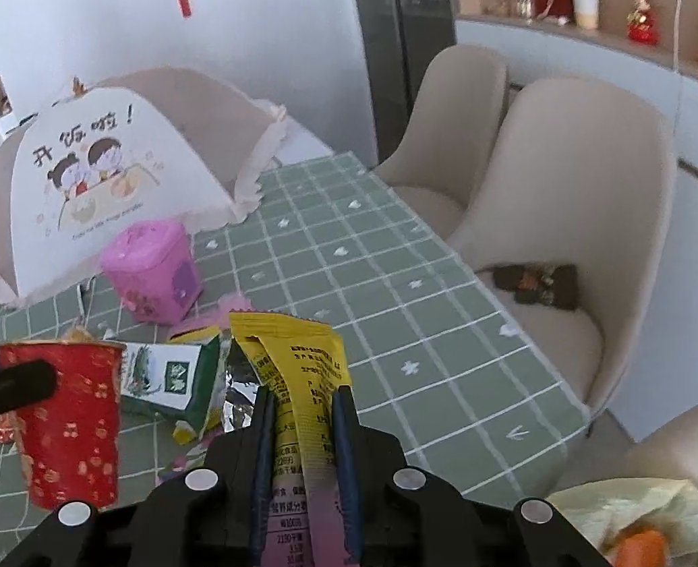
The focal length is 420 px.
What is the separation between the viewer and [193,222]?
57.2cm

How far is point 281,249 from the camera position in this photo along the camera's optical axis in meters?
0.509

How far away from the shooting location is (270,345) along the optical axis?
119 millimetres

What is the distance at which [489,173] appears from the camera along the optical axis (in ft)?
2.862

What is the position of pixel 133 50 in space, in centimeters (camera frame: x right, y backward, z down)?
(-99.2, -157.1, -113.4)

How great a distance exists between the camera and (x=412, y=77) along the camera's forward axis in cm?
164.5

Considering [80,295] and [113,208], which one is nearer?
[80,295]

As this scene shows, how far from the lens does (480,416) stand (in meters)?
0.302

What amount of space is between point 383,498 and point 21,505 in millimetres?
379

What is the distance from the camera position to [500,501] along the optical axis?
0.800ft

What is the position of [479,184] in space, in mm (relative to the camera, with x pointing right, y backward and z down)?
(328, -982, -245)

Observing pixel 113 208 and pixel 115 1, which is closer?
pixel 113 208

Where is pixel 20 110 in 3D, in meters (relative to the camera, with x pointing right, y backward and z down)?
(-1.602, -1.466, -0.897)

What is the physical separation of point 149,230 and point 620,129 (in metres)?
0.801

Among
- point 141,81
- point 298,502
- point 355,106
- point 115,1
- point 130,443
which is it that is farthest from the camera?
point 355,106

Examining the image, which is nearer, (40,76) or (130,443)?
(130,443)

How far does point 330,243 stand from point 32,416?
0.399 metres

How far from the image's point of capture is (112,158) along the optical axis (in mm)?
527

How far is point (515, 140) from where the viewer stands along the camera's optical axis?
2.613 feet

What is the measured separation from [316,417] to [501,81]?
3.299ft

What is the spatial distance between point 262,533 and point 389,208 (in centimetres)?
51.7

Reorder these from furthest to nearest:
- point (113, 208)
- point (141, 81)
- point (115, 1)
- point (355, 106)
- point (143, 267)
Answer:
point (355, 106)
point (115, 1)
point (141, 81)
point (113, 208)
point (143, 267)

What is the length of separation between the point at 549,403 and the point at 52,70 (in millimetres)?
2248
